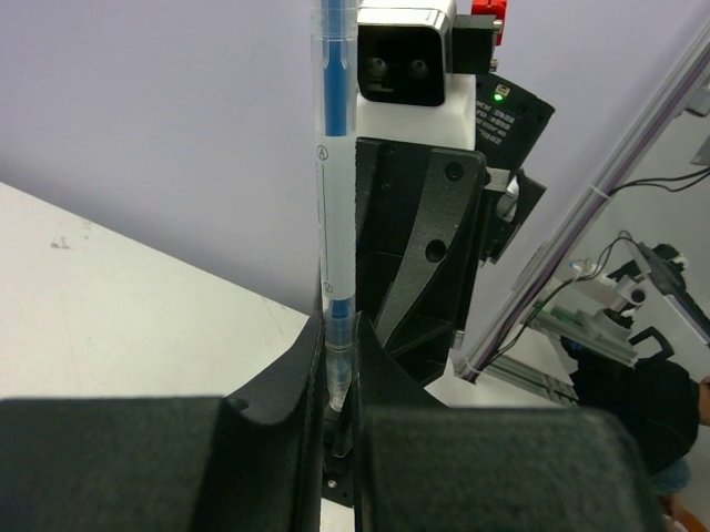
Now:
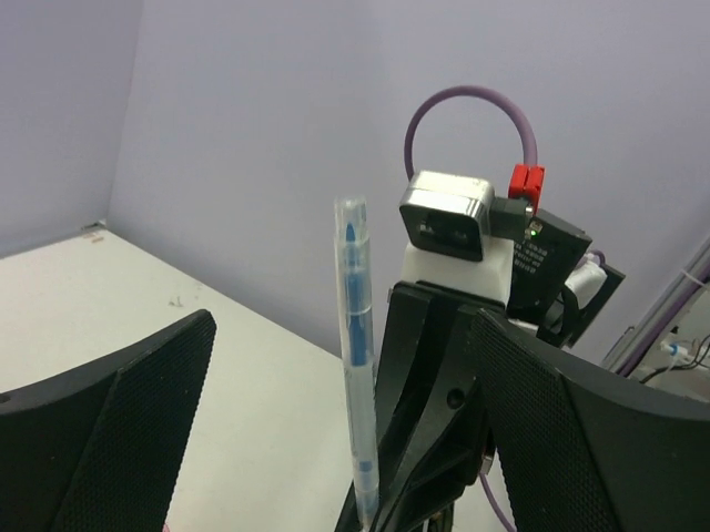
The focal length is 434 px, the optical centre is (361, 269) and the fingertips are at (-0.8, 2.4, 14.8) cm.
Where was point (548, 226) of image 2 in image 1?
[516, 89]
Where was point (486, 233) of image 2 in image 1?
[447, 66]
